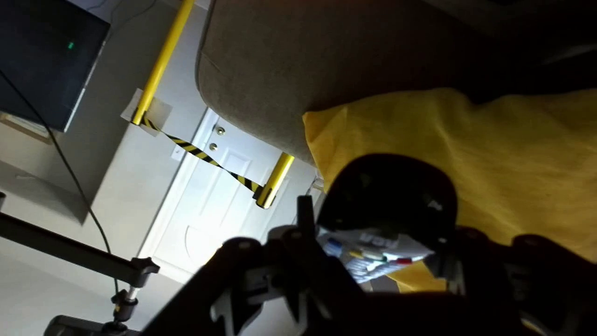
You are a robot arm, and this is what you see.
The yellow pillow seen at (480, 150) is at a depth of 29 cm.
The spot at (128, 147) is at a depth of 259 cm.
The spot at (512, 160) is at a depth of 27 cm.
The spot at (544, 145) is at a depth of 25 cm.
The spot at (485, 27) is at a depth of 47 cm.
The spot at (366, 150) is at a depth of 41 cm.
